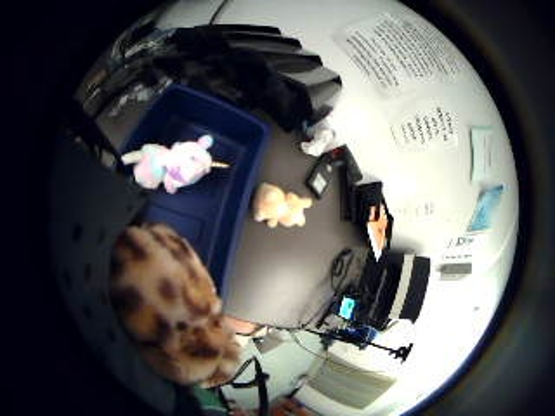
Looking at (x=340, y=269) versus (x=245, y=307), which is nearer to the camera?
(x=245, y=307)

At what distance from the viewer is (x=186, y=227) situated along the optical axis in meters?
0.224

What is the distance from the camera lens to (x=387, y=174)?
517mm

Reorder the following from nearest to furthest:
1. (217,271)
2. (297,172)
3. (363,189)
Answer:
1. (217,271)
2. (297,172)
3. (363,189)

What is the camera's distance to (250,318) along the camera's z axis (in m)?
0.293

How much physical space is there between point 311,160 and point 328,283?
19.72 inches

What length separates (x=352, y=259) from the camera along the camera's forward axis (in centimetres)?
57.1

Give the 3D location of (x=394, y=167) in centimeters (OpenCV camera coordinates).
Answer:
(51.7, -15.3, 46.8)

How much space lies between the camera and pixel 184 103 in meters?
0.176

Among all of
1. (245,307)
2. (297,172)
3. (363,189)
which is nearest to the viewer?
(245,307)

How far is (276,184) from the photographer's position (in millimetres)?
367

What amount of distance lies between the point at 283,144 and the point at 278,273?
15.49 inches

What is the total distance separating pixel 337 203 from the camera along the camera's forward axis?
20.77 inches

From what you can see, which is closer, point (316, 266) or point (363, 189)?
point (316, 266)

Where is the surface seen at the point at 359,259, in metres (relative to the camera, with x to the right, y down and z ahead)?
(0.438, 0.329, 0.626)

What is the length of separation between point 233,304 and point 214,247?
178 mm

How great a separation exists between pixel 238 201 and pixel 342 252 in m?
0.520

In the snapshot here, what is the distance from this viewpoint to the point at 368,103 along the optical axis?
33.5 cm

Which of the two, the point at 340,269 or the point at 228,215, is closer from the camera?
the point at 228,215

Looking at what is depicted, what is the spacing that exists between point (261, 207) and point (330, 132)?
0.338 metres

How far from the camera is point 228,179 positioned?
0.277m

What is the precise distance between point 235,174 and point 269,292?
339 mm

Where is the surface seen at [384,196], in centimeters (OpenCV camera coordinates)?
(58.5, -2.2, 62.6)
